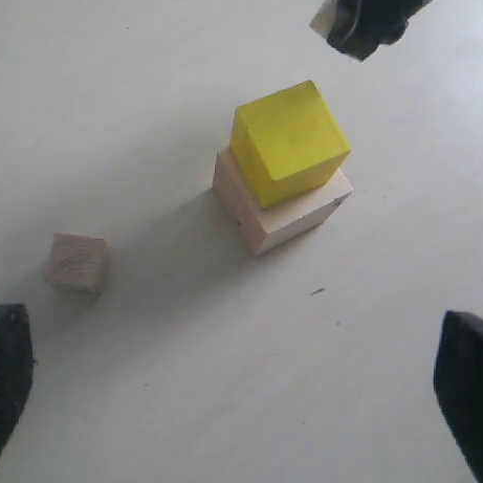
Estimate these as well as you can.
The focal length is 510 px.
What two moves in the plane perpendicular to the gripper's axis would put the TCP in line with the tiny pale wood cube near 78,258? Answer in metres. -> Left by 0.126m, then down by 0.107m.
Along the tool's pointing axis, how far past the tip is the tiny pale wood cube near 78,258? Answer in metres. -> Roughly 0.265m.
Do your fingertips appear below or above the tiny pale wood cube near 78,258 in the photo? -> Below.
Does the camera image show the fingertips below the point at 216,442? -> No.
